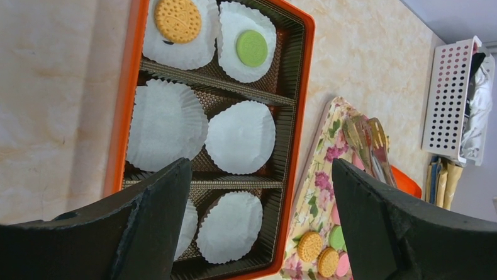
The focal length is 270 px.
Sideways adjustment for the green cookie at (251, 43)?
left 12 mm
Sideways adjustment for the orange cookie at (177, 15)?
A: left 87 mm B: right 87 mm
A
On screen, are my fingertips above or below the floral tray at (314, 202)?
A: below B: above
B
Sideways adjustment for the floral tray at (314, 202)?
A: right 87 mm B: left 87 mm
A
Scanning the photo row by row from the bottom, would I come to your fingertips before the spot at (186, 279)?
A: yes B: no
B
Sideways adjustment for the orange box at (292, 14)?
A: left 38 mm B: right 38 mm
B
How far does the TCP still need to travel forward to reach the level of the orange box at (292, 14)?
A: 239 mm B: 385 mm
A
